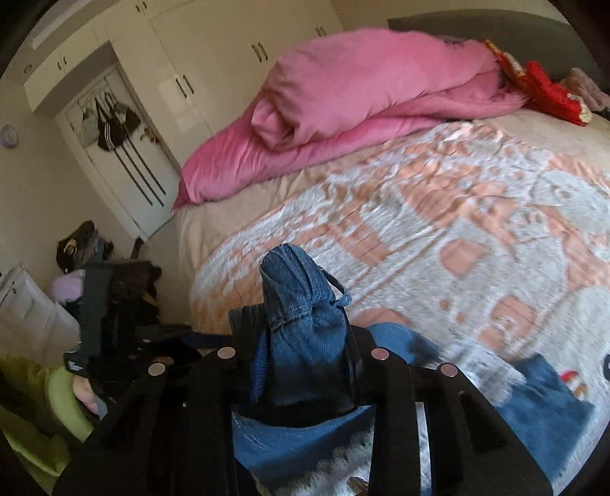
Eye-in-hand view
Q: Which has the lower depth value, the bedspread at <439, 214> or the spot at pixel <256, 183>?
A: bedspread at <439, 214>
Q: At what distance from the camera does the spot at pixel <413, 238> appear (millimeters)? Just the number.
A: 263
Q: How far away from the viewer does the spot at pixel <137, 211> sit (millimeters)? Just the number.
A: 2220
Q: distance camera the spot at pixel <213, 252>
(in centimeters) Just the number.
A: 42.9
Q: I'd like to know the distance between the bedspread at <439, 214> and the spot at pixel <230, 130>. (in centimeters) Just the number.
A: 54.4
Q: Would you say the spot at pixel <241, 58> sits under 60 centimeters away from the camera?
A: No
